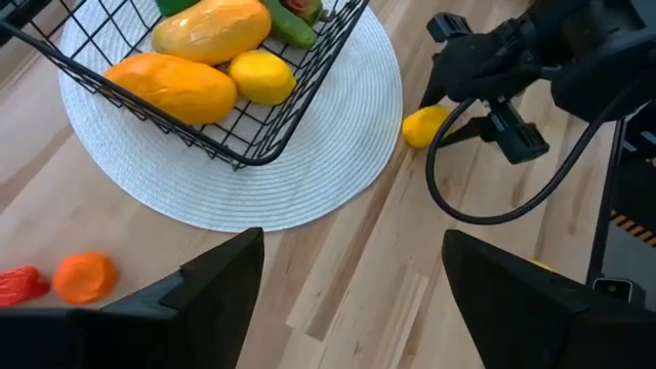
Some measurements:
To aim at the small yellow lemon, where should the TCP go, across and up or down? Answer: 7.9 centimeters left and 4.7 centimeters up.
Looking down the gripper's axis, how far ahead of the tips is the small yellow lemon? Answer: About 24.6 centimeters.
